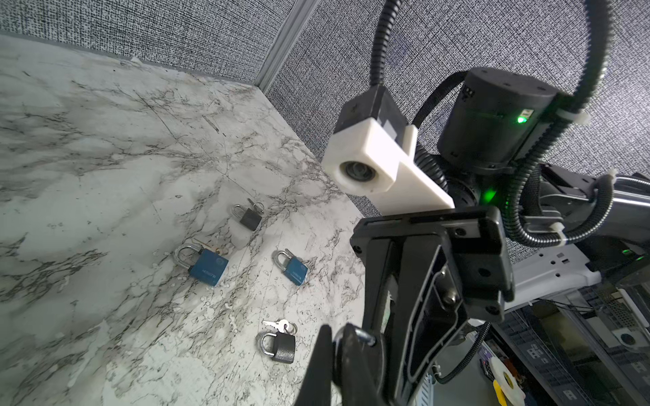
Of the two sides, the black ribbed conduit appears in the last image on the right.
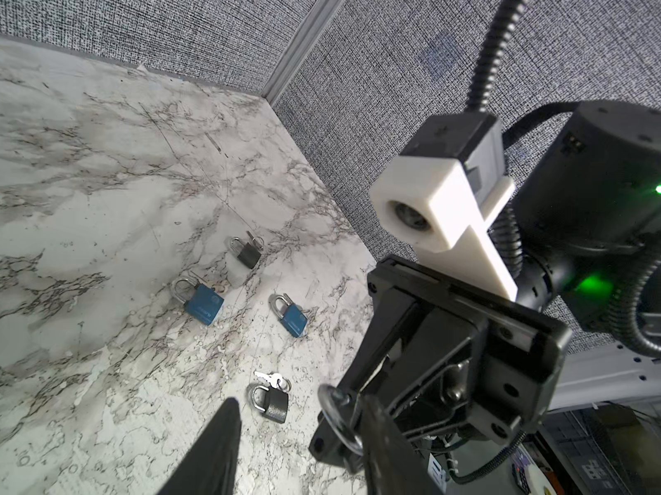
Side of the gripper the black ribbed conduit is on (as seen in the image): right
